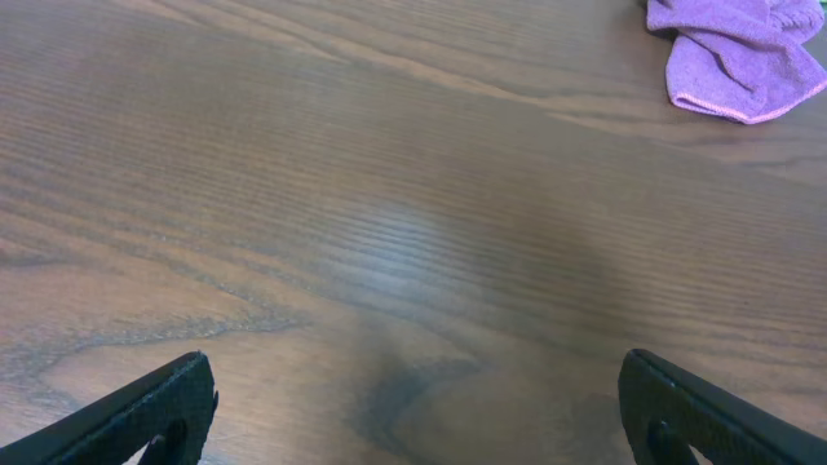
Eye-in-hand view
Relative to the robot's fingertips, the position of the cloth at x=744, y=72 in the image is higher.
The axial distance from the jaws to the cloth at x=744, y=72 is 10.7 inches.
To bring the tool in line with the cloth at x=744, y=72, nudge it right.
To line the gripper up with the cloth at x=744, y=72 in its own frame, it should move 10.1 inches right and 1.9 inches up.
